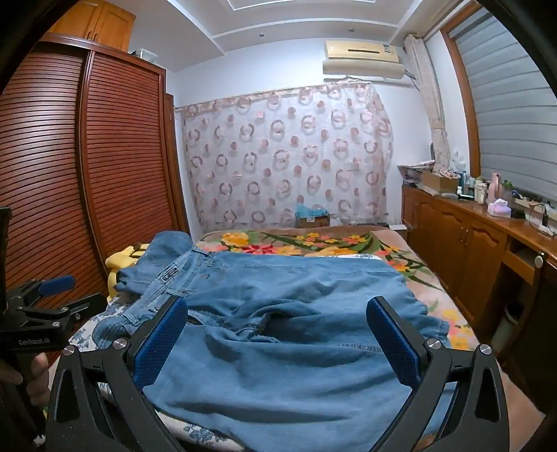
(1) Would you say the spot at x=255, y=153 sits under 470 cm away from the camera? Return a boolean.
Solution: True
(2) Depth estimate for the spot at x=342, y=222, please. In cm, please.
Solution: 208.5 cm
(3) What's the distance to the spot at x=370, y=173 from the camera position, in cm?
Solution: 189.0 cm
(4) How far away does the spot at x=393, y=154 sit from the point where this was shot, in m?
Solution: 1.783 m
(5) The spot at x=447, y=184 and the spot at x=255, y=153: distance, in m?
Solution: 1.745 m
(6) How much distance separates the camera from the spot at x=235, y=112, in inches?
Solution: 76.9 in
